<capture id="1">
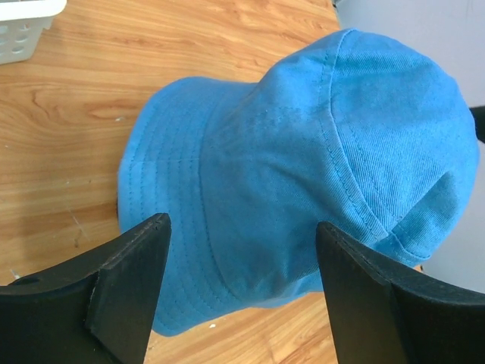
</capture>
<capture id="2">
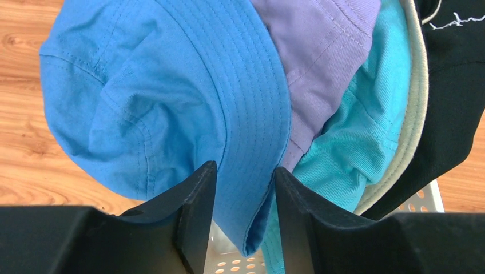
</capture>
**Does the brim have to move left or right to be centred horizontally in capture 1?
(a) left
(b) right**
b

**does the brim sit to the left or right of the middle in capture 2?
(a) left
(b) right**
b

